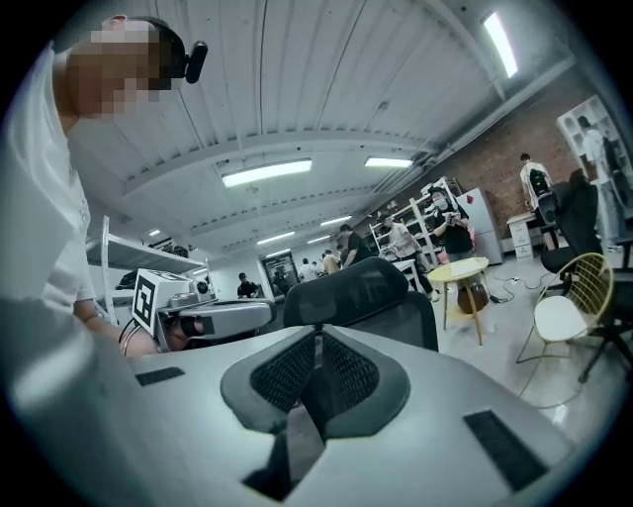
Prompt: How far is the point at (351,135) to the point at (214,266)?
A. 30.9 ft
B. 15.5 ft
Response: B

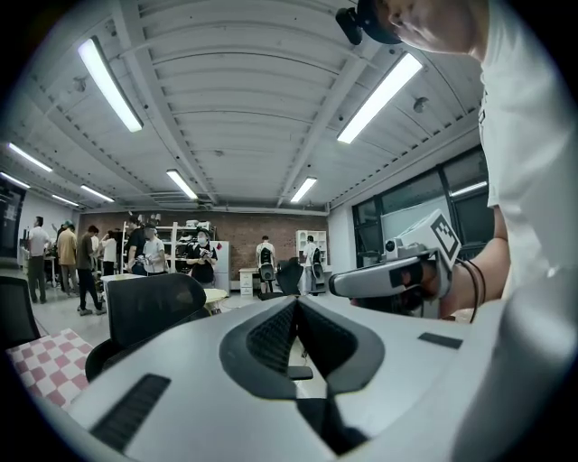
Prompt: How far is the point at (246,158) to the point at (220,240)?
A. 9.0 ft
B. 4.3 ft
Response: A

